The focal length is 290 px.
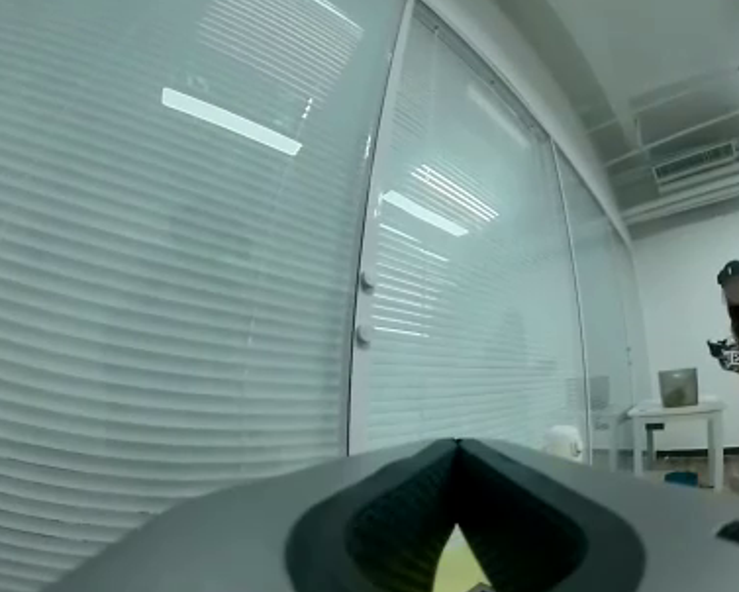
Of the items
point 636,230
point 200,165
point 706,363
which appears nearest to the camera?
point 200,165

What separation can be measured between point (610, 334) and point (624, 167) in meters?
2.48

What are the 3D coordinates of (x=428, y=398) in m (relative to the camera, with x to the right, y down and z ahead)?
(0.108, 0.201, 0.547)

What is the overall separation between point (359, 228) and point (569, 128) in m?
2.12

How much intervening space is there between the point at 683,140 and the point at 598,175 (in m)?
1.36

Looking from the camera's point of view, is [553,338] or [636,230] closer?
[553,338]

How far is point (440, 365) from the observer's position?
57.8cm

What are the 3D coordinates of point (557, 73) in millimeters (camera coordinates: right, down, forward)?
(1454, -1924, 1790)

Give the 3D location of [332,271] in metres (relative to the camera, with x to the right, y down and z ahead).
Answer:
(-0.062, -0.040, 0.497)

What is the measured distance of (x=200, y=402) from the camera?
365mm

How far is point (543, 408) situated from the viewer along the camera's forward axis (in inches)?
30.04

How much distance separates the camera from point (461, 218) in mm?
705

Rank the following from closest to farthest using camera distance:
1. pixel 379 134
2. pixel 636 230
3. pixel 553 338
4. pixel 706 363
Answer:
pixel 379 134 < pixel 553 338 < pixel 706 363 < pixel 636 230

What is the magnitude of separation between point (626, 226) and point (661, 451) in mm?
2430

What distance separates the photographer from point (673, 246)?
202.7cm

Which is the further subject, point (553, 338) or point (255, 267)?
point (553, 338)

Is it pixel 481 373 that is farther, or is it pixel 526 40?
pixel 526 40

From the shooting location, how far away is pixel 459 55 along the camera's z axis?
906 mm

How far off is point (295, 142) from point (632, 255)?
3.39m

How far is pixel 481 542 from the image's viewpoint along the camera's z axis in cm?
7.9

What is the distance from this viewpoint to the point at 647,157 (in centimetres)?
212.2

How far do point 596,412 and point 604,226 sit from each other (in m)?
1.41

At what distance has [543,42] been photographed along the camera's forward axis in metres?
1.60
